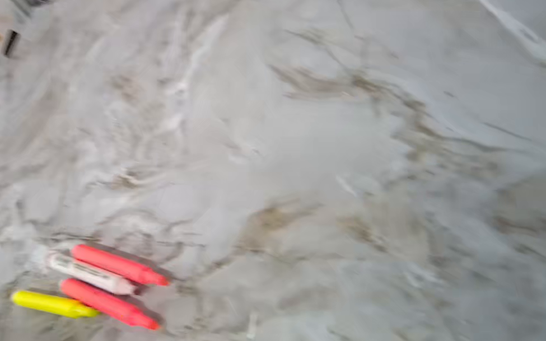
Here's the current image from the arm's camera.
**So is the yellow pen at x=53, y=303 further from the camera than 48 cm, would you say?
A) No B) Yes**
A

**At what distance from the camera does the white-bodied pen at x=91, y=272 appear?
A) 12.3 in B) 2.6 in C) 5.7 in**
A

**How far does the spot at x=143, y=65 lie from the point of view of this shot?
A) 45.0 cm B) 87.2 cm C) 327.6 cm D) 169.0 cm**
A

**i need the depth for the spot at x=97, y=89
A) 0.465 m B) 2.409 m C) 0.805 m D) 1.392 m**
A

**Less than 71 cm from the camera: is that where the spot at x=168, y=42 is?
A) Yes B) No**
A

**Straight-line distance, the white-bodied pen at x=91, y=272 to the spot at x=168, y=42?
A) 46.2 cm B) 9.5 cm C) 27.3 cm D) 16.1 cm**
C

